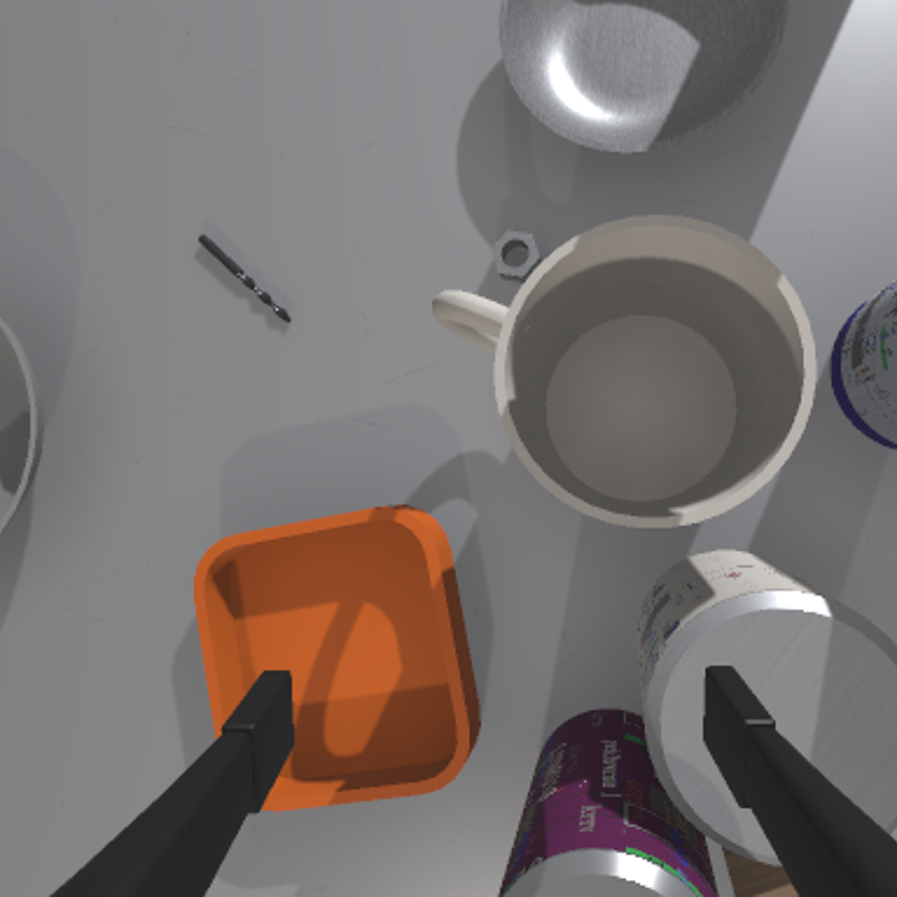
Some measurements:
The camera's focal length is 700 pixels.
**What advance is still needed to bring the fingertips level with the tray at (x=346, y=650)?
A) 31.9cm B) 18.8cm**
B

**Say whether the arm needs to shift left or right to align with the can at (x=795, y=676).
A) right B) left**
A

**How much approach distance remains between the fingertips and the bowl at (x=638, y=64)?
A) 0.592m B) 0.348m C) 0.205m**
C

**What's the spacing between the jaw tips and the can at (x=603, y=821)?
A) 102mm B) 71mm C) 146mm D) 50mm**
A

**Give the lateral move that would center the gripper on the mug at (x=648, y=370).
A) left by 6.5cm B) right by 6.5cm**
B

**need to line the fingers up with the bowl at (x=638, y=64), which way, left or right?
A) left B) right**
B

